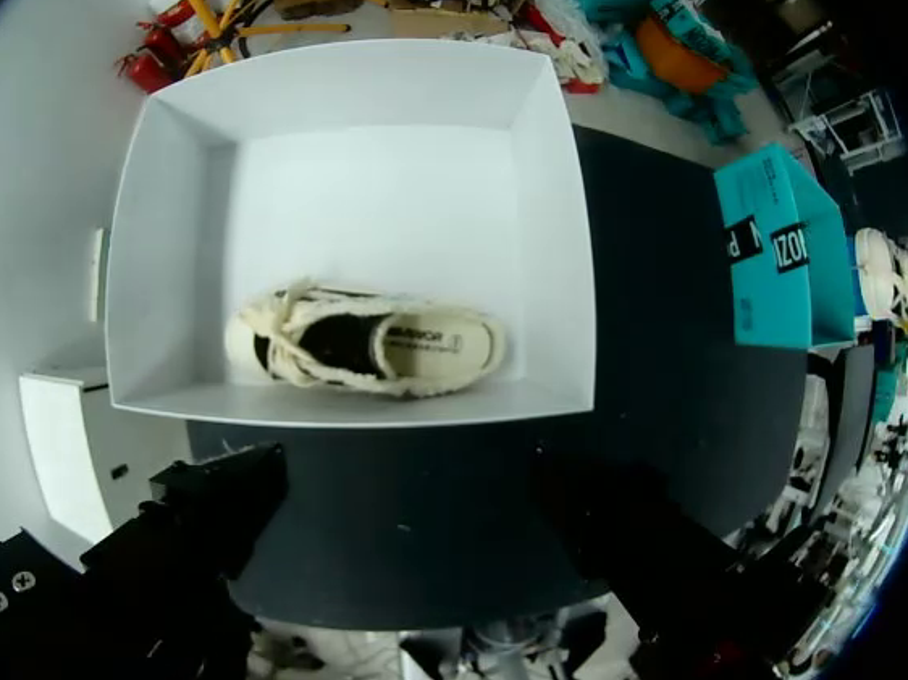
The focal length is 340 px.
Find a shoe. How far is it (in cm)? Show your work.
Position in the image: (306, 336)
Edge pixels: (357, 390), (372, 295)
Size in pixels = √((372 - 357)² + (390 - 295)²) = 96 px
Real size ≈ 7.5 cm
Distance = focal length × real size / size in pixels = 340 × 7.5 / 96 = 26.6 cm
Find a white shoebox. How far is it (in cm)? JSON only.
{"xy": [406, 167], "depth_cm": 34.1}
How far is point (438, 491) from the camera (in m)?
0.345
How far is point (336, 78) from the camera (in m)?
0.248
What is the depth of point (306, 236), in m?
0.342
